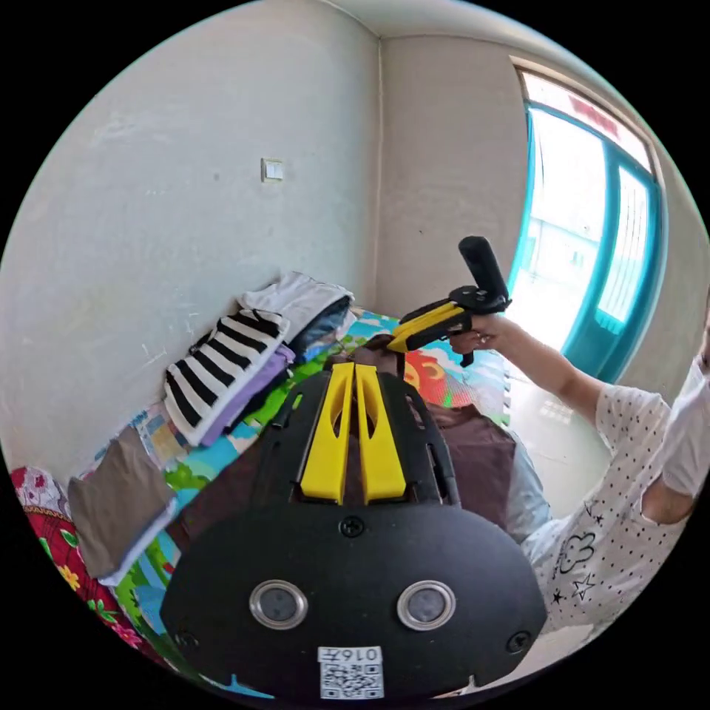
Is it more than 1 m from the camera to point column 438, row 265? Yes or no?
yes
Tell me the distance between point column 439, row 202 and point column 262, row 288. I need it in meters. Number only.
1.76
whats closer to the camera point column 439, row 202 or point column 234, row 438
point column 234, row 438
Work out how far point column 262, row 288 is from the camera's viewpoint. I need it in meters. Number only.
1.04
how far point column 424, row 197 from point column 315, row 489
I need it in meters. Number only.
2.29
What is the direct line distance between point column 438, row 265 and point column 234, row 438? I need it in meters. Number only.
2.17
